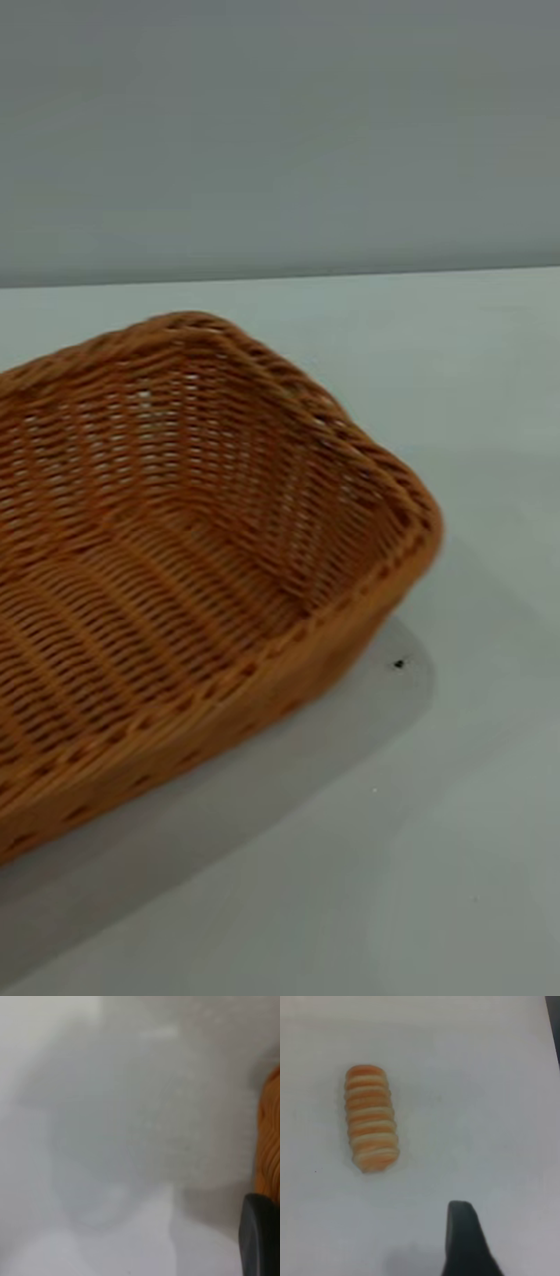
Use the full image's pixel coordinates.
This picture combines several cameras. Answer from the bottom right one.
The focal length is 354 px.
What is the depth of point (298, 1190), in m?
0.45
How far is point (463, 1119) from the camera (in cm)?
49.7
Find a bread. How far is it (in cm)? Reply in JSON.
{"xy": [371, 1118], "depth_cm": 44.2}
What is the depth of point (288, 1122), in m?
0.47
